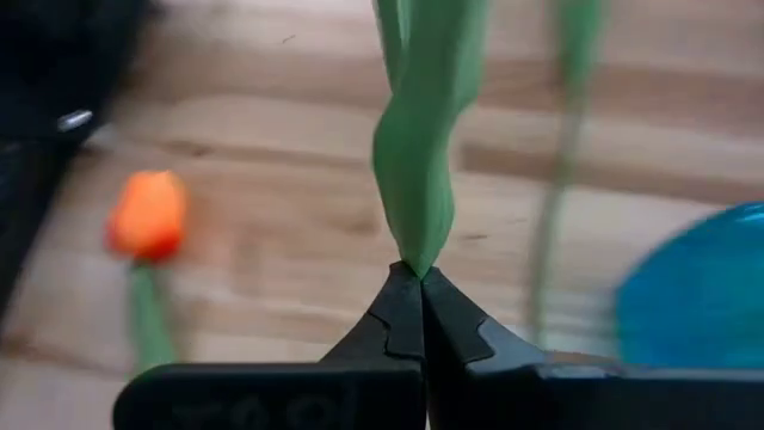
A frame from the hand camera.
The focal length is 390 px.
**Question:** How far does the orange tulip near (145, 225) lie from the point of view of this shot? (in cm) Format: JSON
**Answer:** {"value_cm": 18.1}

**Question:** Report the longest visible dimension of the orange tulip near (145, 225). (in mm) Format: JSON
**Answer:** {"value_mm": 42}

